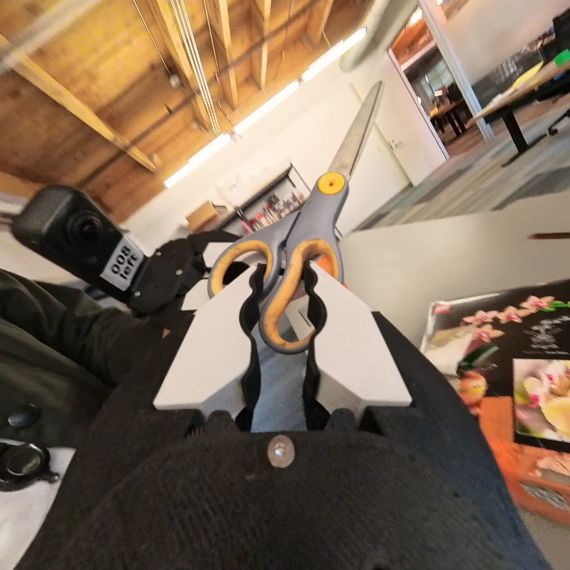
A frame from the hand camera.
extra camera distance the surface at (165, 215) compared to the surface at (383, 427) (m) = 4.43
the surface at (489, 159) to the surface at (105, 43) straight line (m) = 4.73
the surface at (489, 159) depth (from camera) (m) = 3.34
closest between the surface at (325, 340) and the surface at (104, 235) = surface at (325, 340)
